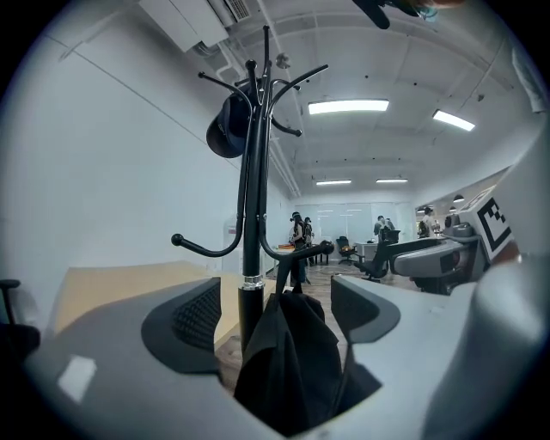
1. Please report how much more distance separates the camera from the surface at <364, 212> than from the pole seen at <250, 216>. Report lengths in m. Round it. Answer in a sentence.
That's about 3.9 m.
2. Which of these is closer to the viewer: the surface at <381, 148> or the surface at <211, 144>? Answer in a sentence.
The surface at <211, 144> is nearer the lens.
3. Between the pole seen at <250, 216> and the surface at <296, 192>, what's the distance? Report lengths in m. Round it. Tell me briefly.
Approximately 4.6 m.
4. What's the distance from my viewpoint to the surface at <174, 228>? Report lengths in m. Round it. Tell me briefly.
About 1.0 m.
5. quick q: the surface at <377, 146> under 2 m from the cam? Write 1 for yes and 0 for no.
0
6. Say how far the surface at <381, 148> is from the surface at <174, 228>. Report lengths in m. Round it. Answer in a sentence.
I'd say 5.0 m.
